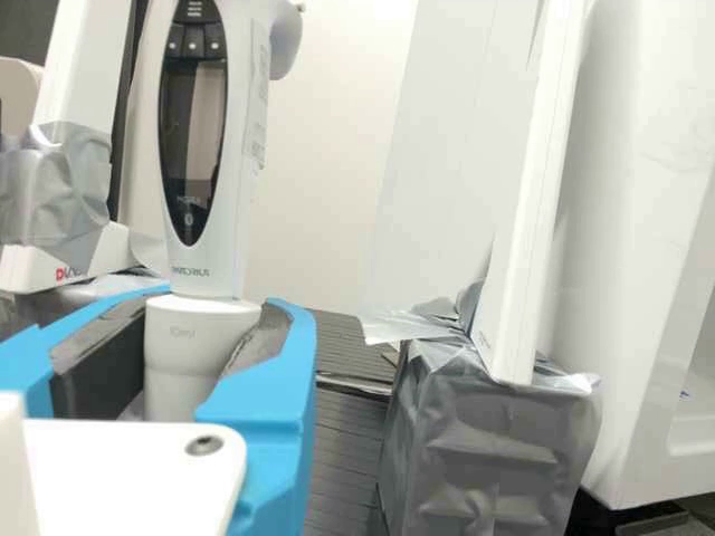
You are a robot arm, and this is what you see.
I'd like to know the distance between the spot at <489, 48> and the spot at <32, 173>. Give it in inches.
Around 13.1 inches.
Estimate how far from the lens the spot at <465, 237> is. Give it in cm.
39.5 centimeters, roughly.
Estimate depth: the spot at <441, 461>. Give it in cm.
Its depth is about 25.8 centimeters.
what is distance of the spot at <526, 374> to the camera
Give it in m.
Around 0.249 meters.
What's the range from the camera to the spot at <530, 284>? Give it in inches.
The depth is 10.0 inches.
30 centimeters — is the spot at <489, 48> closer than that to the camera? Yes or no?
No
